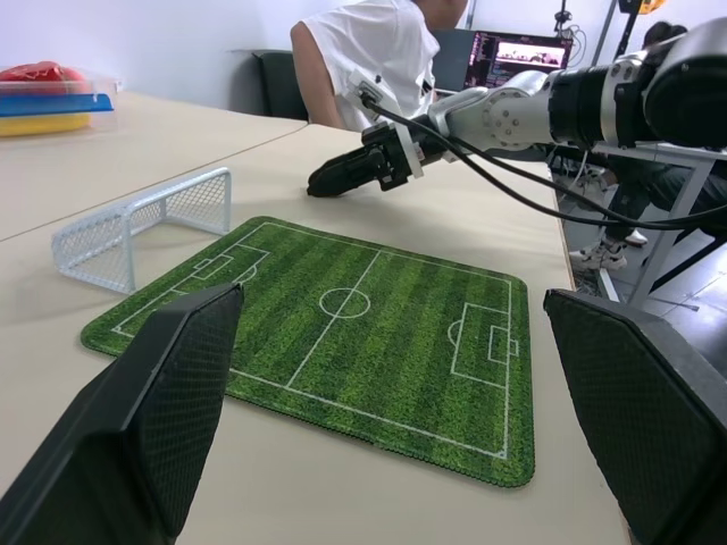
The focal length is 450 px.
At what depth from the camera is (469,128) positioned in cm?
40.6

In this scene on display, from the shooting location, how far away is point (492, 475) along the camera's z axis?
0.186 metres

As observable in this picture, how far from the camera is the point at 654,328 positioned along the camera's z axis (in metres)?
0.073

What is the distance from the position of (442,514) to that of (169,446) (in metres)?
0.137

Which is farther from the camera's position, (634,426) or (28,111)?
(28,111)

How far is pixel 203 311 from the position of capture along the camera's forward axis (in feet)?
0.260

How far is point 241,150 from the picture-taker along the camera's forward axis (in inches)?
23.07

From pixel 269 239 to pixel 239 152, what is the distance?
10.66 inches

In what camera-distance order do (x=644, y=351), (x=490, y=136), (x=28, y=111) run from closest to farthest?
(x=644, y=351) → (x=490, y=136) → (x=28, y=111)

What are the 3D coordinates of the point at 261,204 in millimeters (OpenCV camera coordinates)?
(-96, -66, 424)

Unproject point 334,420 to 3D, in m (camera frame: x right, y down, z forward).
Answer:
(-0.013, 0.066, 0.202)

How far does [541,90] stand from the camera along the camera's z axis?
1.181ft

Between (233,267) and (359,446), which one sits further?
(233,267)

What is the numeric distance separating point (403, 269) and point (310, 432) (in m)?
0.167

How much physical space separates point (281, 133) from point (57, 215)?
39.8 cm

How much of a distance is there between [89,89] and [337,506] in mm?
618

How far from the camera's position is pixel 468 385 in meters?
0.233

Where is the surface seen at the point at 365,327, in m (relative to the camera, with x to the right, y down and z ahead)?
(0.001, 0.032, 0.268)

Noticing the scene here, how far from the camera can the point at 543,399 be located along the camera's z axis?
23.1 centimetres

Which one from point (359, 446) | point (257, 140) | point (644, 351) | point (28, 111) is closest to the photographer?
point (644, 351)

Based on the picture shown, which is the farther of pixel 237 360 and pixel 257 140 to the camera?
pixel 257 140

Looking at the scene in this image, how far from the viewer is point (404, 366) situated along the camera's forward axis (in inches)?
9.50

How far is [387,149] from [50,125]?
0.437 meters
